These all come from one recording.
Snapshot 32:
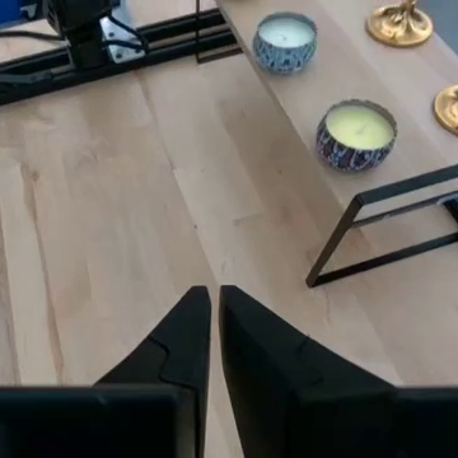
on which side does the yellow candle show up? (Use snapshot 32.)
Right.
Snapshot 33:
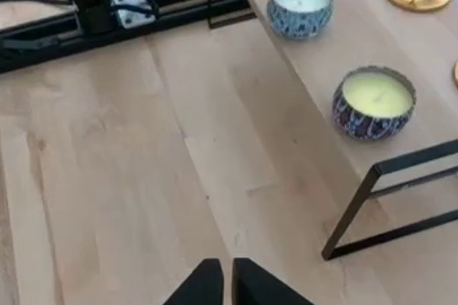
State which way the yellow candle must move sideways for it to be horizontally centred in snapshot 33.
Left.
